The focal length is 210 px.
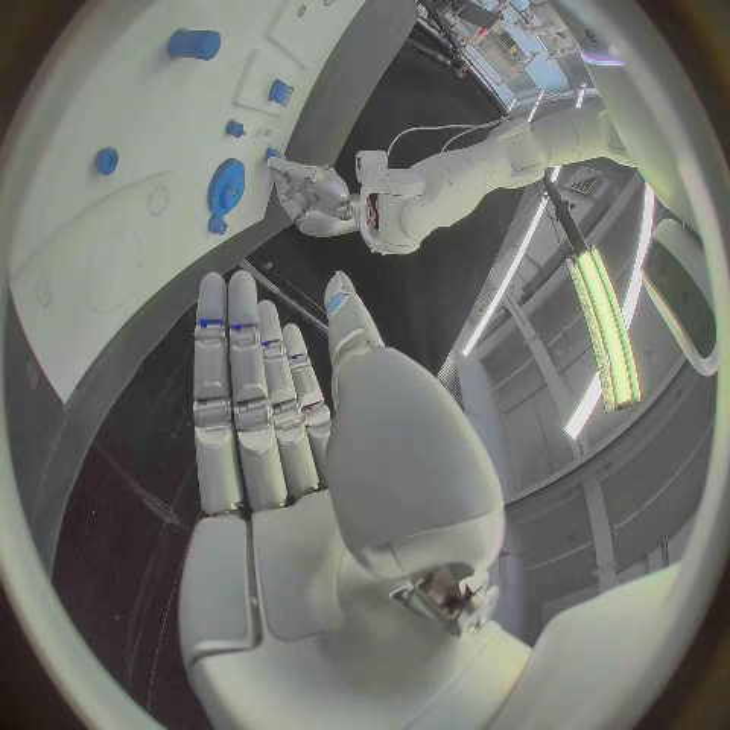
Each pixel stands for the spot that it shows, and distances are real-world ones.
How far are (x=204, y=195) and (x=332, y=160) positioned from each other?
53.6 cm

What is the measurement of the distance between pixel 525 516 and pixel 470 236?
72.45 inches

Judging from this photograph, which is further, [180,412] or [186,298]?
[180,412]

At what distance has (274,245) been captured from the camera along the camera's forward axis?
0.977 meters

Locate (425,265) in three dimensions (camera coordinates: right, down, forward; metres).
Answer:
(0.409, -0.484, 1.154)

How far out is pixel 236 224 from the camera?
0.895 ft

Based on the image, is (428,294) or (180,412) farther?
(428,294)

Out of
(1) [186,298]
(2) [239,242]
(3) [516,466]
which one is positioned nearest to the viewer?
(1) [186,298]

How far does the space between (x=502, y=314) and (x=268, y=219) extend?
3332 mm

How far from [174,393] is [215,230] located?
2.175 feet

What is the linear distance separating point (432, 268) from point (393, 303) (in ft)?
1.010

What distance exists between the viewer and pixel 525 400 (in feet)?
7.094

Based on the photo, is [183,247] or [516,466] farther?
[516,466]

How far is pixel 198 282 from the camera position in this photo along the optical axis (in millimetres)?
245

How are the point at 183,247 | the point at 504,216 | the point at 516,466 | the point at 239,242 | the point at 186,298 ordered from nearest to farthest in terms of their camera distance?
the point at 183,247
the point at 186,298
the point at 239,242
the point at 504,216
the point at 516,466

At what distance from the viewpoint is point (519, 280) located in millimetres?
2565

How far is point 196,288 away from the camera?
0.249 meters

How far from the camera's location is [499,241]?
3.711 feet

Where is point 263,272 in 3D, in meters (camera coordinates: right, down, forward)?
(-0.481, -0.376, 0.945)

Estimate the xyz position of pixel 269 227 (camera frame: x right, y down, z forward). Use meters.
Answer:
(-0.209, -0.261, 0.419)

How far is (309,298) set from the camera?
42.85 inches

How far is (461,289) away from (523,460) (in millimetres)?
1845

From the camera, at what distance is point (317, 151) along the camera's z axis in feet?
1.311
